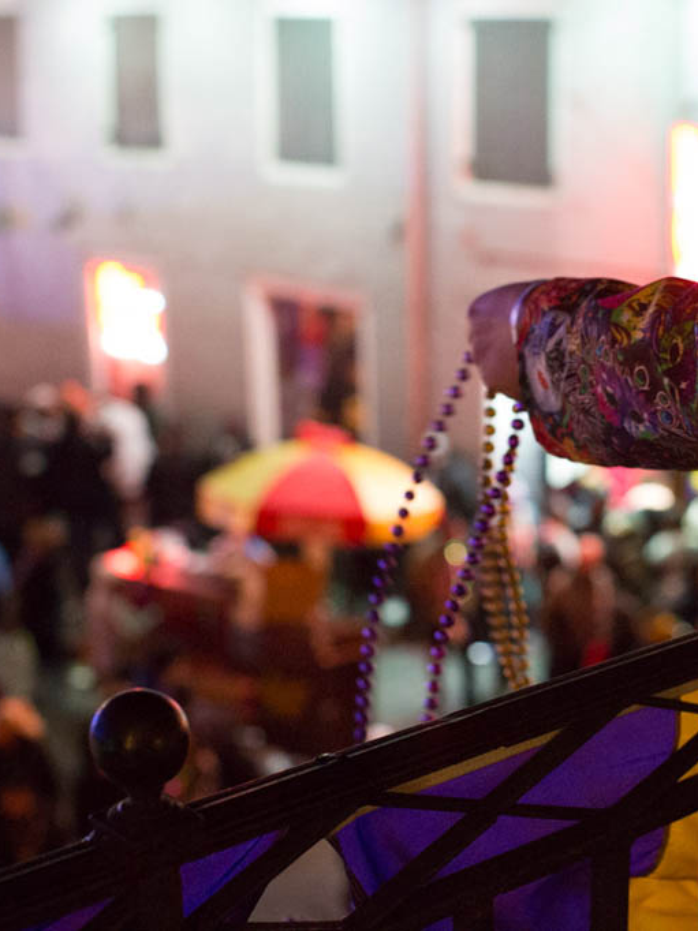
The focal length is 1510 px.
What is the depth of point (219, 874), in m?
1.325
